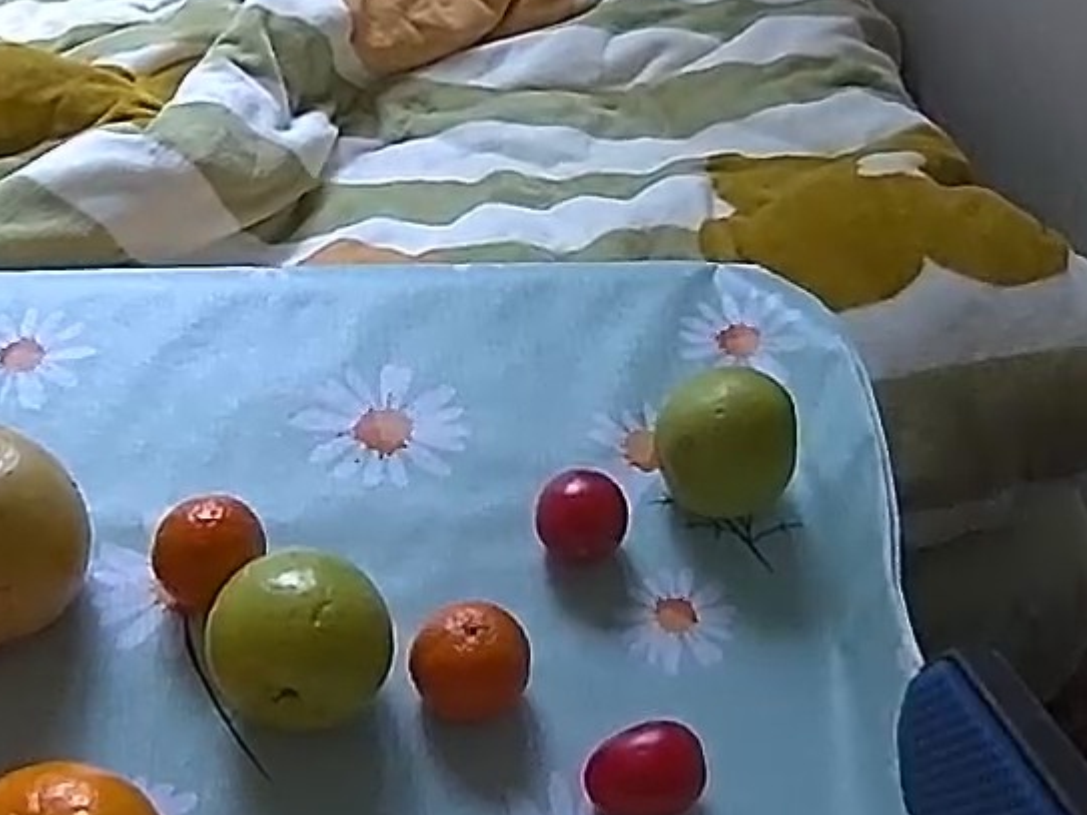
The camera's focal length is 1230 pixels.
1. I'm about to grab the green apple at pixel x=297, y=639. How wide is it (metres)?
0.054 m or so.
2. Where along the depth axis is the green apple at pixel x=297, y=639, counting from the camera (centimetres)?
Estimated at 33.4 cm.
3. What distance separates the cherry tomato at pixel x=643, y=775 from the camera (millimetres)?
I'd say 327 mm.
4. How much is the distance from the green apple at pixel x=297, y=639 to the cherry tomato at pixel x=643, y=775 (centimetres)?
It's about 10.6 cm.
